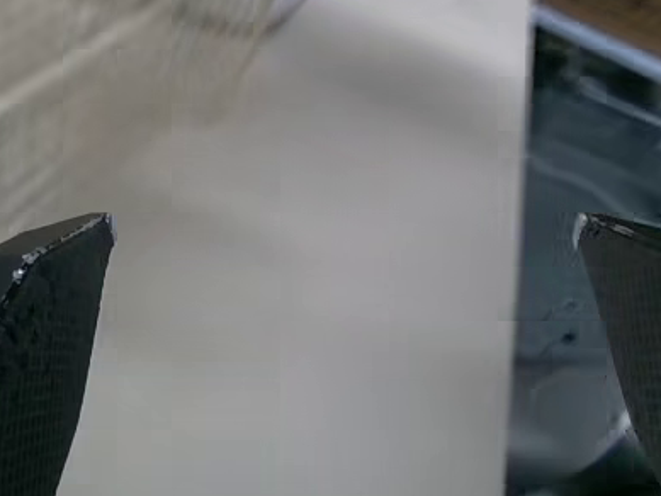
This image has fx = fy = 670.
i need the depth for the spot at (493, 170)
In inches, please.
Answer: 14.1 in, roughly.
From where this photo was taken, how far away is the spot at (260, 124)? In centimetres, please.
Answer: 31.6 cm or so.
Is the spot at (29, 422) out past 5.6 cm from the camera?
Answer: Yes
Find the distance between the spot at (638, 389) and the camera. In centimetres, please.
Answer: I'd estimate 8.8 cm.
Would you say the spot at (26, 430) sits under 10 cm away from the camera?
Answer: Yes
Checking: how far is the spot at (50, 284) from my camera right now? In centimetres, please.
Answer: It's 7.6 cm away.
